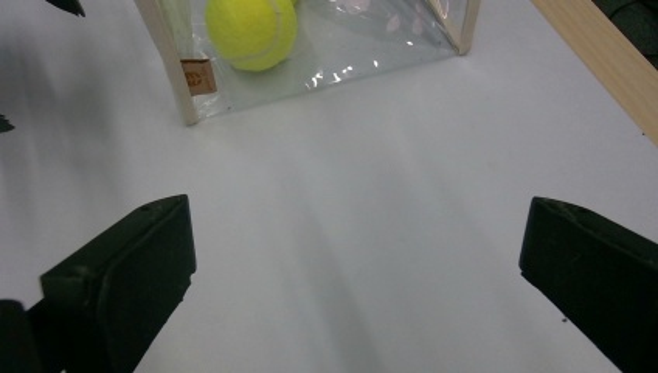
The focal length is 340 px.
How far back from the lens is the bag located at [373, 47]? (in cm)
29.8
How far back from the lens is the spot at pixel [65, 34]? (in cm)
27.9
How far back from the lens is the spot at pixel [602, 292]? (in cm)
6.8
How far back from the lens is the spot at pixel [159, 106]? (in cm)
26.0
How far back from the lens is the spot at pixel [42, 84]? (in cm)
25.9
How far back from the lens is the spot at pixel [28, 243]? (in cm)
21.4
